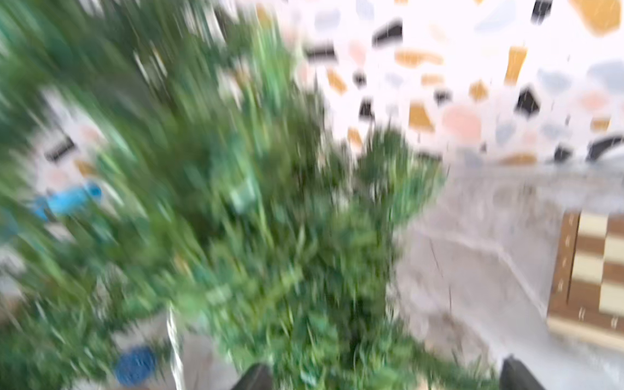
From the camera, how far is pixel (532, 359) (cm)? 32.9 cm
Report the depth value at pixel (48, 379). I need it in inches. 14.5 in
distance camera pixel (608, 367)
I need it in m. 0.293 m
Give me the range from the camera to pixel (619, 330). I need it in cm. 28.0 cm
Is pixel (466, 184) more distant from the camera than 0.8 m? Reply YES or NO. NO
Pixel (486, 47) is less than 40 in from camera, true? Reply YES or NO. YES
